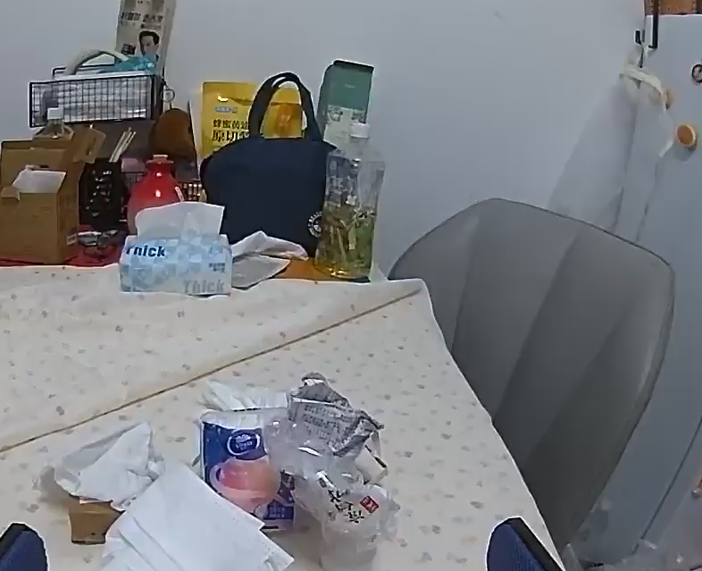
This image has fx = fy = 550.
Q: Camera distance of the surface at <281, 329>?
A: approximately 58.1 centimeters
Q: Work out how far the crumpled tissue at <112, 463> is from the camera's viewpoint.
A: approximately 29.2 centimeters
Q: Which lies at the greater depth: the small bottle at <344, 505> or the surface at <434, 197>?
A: the surface at <434, 197>
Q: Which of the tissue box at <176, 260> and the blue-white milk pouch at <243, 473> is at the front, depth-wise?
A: the blue-white milk pouch
